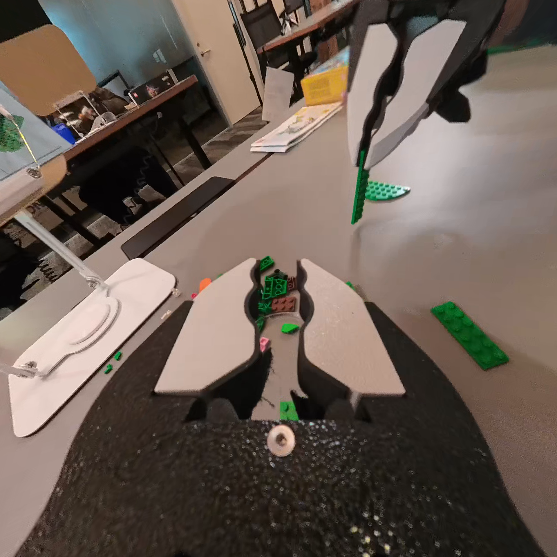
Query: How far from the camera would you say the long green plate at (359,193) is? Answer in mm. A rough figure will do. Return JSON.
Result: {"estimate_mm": 221}
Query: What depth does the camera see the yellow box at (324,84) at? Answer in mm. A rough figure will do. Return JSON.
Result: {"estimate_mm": 547}
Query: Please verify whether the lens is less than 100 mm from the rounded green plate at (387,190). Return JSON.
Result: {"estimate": false}
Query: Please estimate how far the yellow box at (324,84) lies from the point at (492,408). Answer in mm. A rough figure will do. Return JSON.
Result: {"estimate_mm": 671}
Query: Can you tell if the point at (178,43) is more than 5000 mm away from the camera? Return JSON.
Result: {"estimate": false}
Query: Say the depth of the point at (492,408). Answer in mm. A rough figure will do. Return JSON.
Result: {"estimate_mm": 133}
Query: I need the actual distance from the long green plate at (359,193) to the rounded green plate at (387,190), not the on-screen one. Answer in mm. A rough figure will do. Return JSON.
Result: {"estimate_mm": 88}
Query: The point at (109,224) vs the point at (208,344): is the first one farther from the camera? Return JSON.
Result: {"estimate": true}
